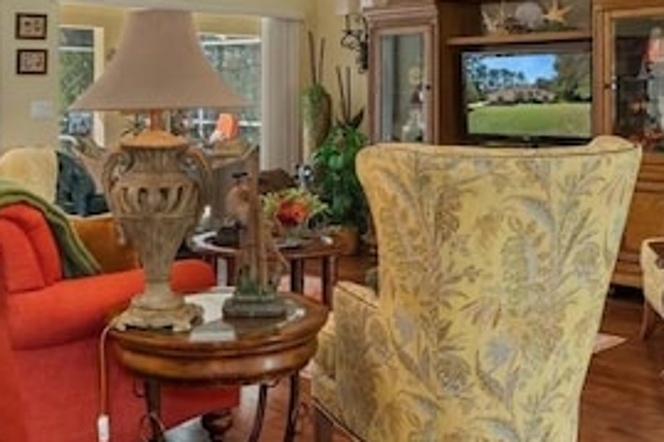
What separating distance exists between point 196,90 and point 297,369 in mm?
800

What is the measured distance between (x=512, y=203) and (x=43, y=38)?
164 inches

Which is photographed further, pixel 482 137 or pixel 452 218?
pixel 482 137

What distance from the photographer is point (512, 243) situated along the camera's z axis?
236 centimetres

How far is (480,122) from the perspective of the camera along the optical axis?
20.2ft

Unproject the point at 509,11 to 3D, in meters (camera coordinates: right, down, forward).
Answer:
(1.17, -1.40, 5.94)

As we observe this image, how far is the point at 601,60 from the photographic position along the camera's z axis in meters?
5.35

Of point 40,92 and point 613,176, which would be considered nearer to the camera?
point 613,176

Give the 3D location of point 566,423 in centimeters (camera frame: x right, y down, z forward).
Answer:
(63, 54, 262)

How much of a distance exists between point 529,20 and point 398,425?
3906 mm

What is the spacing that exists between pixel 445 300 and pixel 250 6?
495cm

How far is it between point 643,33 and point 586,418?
253 centimetres

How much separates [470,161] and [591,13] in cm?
361

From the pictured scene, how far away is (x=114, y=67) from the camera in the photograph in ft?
7.84

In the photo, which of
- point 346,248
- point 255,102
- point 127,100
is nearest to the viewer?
point 127,100

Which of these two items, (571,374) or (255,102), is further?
(255,102)

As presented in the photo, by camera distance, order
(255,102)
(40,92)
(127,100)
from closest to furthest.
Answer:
(127,100), (40,92), (255,102)

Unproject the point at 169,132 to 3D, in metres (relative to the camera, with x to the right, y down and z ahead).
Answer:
(-0.45, -0.25, 2.45)

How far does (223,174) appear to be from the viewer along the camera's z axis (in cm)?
598

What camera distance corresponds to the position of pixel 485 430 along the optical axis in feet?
8.24

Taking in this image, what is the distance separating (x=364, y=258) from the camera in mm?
6609

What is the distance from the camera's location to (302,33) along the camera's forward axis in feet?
24.2

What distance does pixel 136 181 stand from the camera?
2.34m
